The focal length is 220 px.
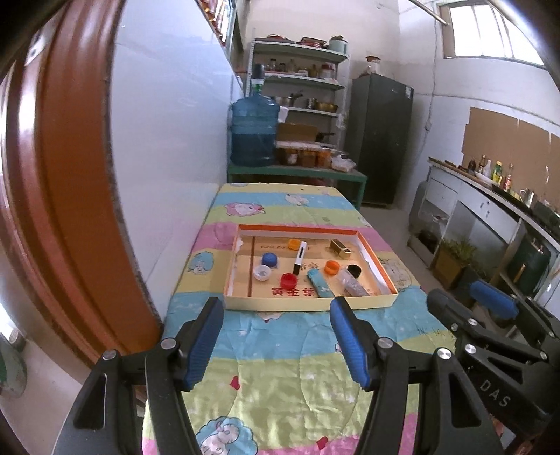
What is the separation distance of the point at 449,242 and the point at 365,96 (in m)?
1.551

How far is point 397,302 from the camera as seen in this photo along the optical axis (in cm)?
35.7

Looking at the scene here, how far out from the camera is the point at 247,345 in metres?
0.273

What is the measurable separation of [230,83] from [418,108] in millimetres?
2094

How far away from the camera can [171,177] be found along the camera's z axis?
329 mm

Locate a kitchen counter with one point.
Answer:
(491, 194)

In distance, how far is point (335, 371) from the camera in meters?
0.246

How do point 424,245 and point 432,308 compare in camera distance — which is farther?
point 424,245

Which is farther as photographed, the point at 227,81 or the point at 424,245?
the point at 424,245

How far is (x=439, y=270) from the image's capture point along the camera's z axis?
1.176 meters

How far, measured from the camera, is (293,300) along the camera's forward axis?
316 millimetres

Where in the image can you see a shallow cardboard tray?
(308,302)

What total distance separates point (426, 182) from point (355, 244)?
1591 mm

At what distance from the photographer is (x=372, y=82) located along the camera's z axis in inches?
58.24

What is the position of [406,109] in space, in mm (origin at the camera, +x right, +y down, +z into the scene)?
(1350, -1413, 1613)

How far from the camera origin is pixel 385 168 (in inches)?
79.54

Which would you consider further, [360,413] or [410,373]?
[360,413]

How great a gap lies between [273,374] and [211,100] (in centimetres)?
71.4

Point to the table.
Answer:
[280, 378]

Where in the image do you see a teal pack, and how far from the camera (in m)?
(320, 284), 0.372 m

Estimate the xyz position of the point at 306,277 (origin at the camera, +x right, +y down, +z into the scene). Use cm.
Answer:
(5.6, 6.2, 40.1)

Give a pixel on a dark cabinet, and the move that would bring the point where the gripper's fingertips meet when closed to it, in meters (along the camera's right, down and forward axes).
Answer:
(382,137), offset (1.077, -1.137, 1.685)

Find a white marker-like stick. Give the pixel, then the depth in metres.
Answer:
[300, 256], 0.412 metres
